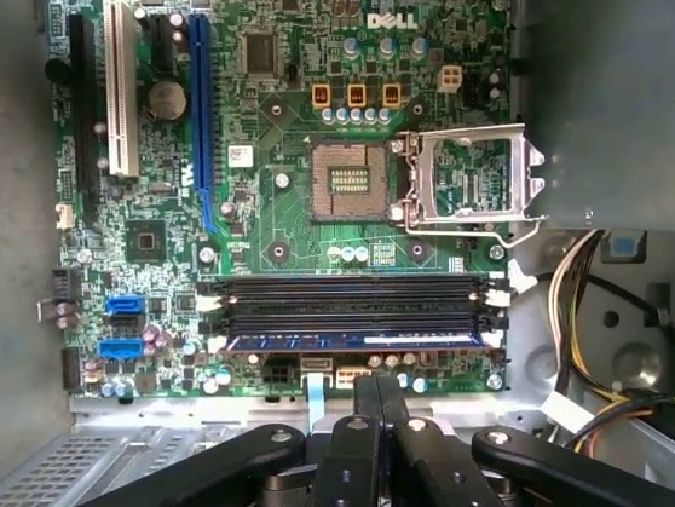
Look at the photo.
Can you estimate how far point x=473, y=19 is from the ram located at x=359, y=341, in millimetres? Number only. -> 178
Is the ram located at x=359, y=341 less than 100 millimeters from the camera? (Y/N) -> N
From where this photo was taken, how far away is point x=611, y=255, in millimetres? Number only. -> 268
